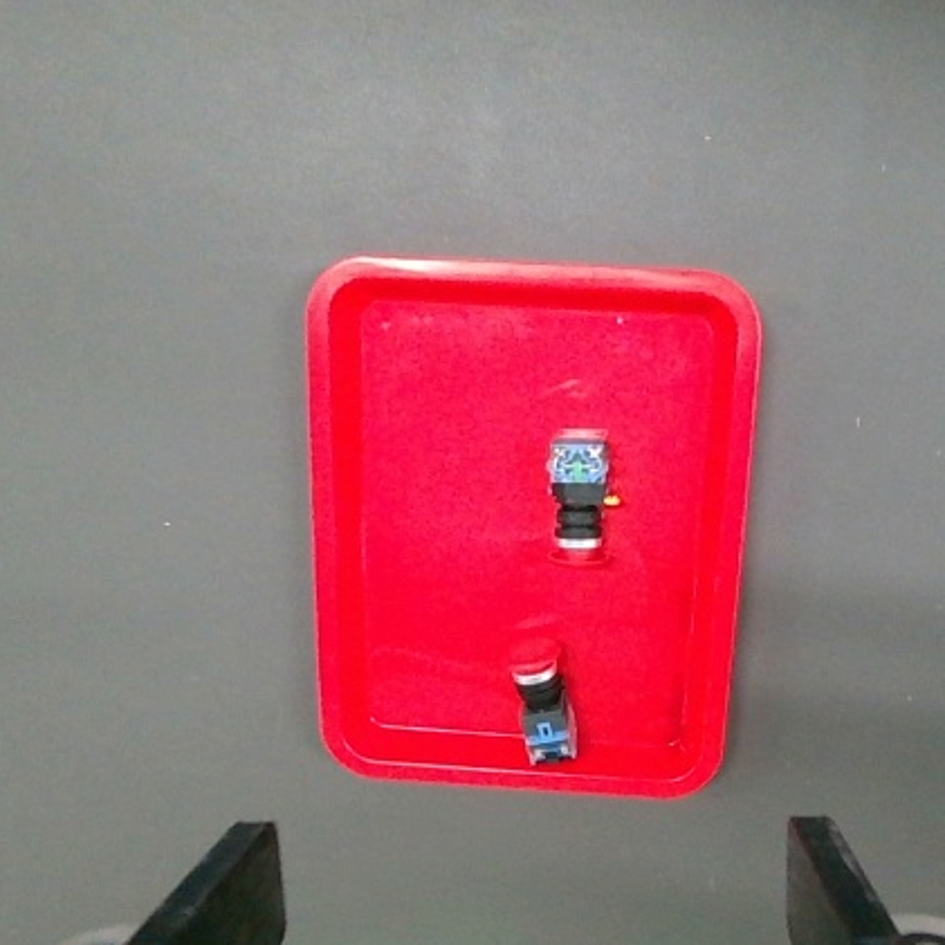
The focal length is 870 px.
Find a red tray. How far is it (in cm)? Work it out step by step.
Pixel: (447, 369)
Endpoints: (514, 785), (536, 265)
Size in pixels = √((536 - 514)² + (785 - 265)²) = 520 px
Physical size ≈ 33.2 cm
Depth = focal length × physical size / size in pixels = 870 × 33.2 / 520 = 55.5 cm
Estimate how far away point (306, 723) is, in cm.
60.4
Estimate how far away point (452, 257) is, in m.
0.521
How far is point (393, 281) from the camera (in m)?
0.509
